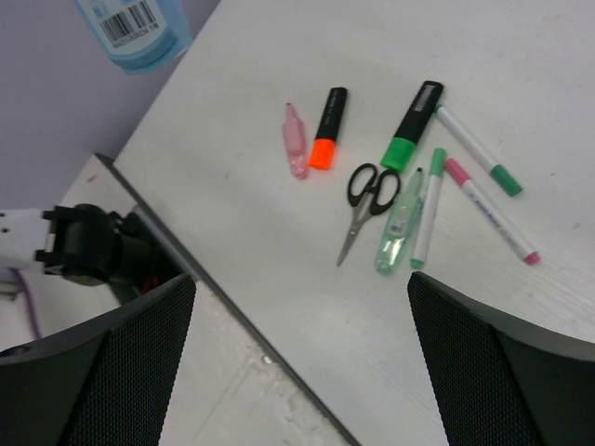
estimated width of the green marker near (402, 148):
2.4cm
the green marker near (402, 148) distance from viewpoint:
37.7cm
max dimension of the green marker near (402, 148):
10.3cm
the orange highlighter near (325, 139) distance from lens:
42.6cm
